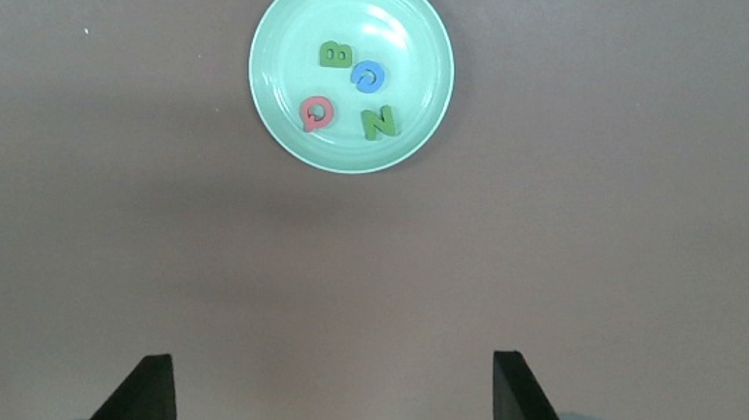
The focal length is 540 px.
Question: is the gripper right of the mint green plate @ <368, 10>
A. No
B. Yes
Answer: A

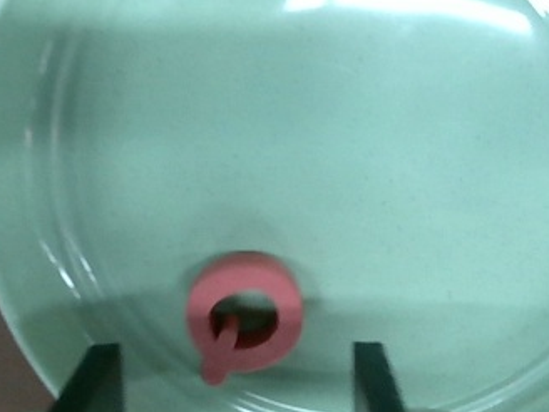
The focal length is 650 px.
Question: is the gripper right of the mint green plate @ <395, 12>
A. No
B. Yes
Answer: A

